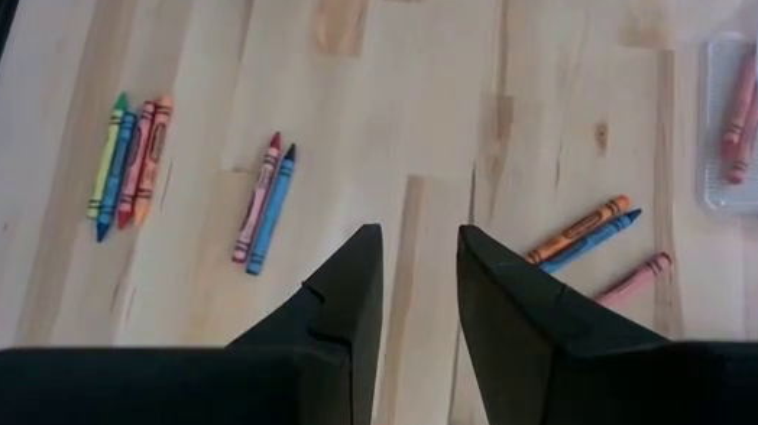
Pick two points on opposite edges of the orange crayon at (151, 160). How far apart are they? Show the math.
True size ≈ 9.2 cm
Opposite edges: (137, 224), (166, 98)
Size in the image = √((166 − 137)² + (224 − 98)²) = 129 px
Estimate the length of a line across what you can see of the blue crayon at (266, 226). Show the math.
True size ≈ 9.0 cm
Opposite edges: (251, 274), (294, 145)
Size in the image = √((294 − 251)² + (274 − 145)²) = 136 px
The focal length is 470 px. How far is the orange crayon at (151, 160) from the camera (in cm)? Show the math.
Depth = focal length × true size ÷ size in the image = 470 × 9.2 ÷ 129 = 33.5 cm
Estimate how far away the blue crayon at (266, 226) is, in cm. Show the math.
Depth = focal length × true size ÷ size in the image = 470 × 9.0 ÷ 136 = 31.1 cm
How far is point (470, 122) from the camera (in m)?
0.33
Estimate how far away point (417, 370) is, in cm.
29.4
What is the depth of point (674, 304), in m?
0.29
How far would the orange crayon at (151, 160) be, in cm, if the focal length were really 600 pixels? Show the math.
Depth = focal length × true size ÷ size in the image = 600 × 9.2 ÷ 129 = 42.8 cm
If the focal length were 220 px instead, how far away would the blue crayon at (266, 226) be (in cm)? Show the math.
Depth = focal length × true size ÷ size in the image = 220 × 9.0 ÷ 136 = 14.6 cm
